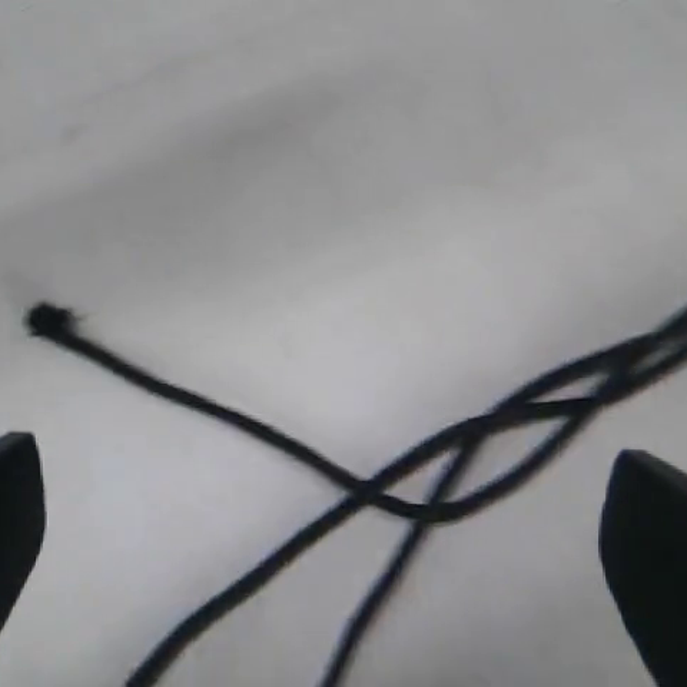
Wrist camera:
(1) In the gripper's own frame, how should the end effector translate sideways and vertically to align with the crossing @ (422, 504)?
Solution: Right 4.8cm and down 10.3cm
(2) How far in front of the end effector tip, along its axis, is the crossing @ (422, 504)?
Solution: Around 14.7cm
